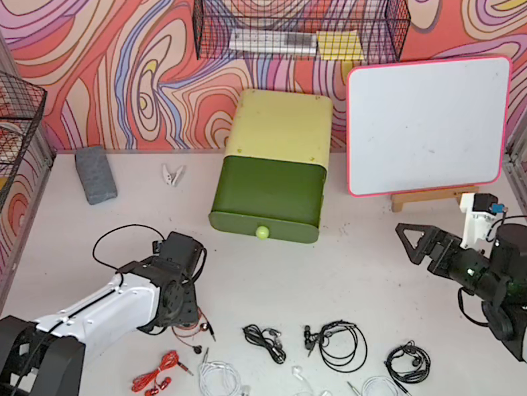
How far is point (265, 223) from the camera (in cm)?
86.9
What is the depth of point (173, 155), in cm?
125.7
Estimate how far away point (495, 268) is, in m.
0.683
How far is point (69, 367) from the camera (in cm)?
45.3
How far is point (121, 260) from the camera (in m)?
0.691
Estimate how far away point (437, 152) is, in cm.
105.9
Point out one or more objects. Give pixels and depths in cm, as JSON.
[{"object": "green top drawer", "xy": [271, 198], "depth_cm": 94.0}, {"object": "yellow pink drawer cabinet", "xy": [271, 124], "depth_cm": 97.3}, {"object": "grey felt eraser block", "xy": [92, 164], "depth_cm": 116.6}, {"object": "white plastic clip", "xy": [168, 179], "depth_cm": 114.2}, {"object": "wooden whiteboard easel", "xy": [397, 201], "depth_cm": 107.6}, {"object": "pink framed whiteboard", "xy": [422, 125], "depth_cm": 102.7}]
